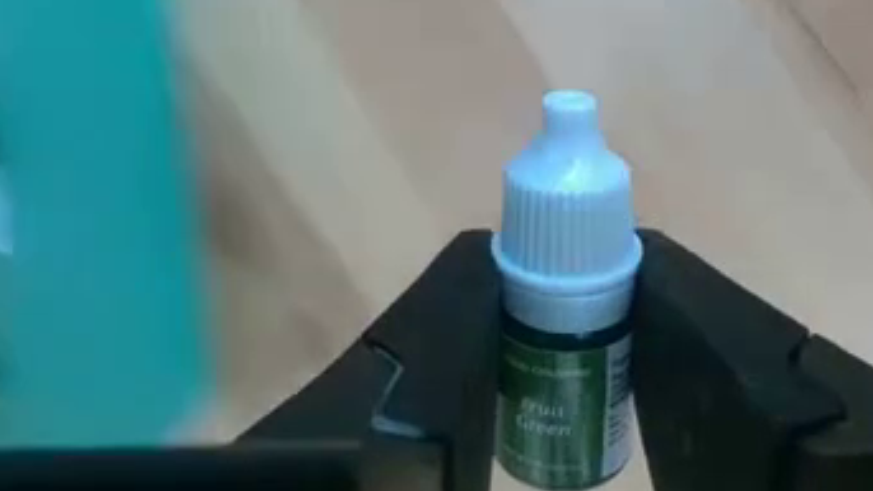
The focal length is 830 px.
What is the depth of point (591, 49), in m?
0.191
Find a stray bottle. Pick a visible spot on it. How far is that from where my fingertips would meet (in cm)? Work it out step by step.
Where the fingertips would meet: pixel (579, 282), depth: about 10.9 cm
Stray bottle: pixel (566, 250), depth: about 9.1 cm
Forward = object depth - fingertip depth = 9.1 - 10.9 = -1.8 cm
Right of the fingertips: about -0.3 cm
Down from the fingertips: about -0.6 cm
Distance = sqrt(forward^2 + right^2 + down^2) = sqrt((-1.8)^2 + (-0.3)^2 + (-0.6)^2) = 1.9 cm
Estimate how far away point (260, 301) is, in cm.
22.7
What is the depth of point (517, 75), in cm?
19.7
